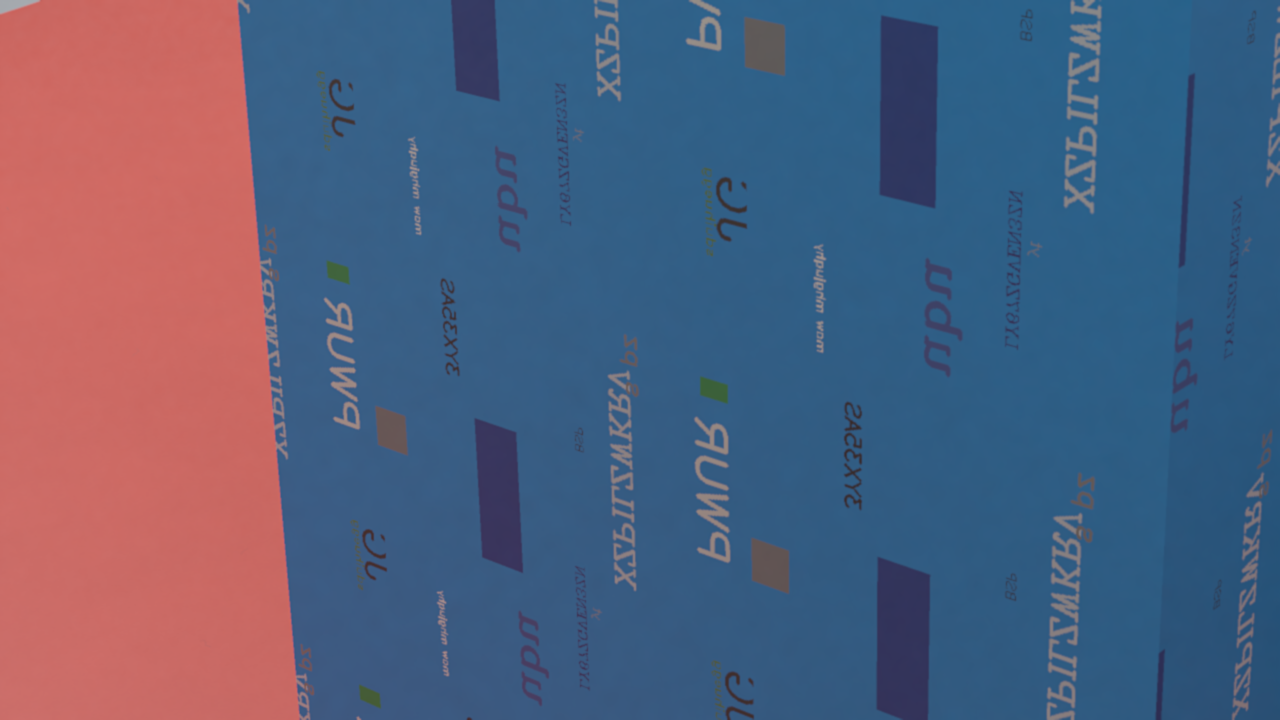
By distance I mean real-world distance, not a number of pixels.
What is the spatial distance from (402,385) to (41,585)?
0.609 feet

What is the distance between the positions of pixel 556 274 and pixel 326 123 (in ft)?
0.16

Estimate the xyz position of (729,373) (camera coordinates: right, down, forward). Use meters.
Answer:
(0.012, 0.002, 0.379)

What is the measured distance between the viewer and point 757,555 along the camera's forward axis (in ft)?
1.27

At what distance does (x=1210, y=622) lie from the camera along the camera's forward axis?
355 mm

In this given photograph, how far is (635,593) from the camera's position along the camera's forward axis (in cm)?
40.6

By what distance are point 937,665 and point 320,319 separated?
0.392 ft

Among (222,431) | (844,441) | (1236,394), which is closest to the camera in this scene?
(1236,394)

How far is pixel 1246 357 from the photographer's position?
13.57 inches

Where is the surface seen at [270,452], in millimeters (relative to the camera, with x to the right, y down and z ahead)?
(-85, 21, 641)

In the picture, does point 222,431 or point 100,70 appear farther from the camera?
point 100,70

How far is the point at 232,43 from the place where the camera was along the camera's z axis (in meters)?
0.95

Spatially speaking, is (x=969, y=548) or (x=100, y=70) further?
(x=100, y=70)

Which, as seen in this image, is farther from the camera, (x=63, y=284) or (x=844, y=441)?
(x=63, y=284)

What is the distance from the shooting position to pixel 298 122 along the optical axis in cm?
42.3

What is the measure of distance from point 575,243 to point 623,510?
4.0 centimetres

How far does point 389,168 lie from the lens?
41.2cm

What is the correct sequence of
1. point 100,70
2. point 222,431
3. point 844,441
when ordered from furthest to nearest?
point 100,70 → point 222,431 → point 844,441

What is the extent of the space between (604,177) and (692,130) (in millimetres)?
19

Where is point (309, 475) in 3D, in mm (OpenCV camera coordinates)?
(-53, 19, 449)

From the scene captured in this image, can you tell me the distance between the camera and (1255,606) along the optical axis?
1.194 feet

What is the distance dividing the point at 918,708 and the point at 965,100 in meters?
0.09

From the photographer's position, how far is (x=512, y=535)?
420 mm
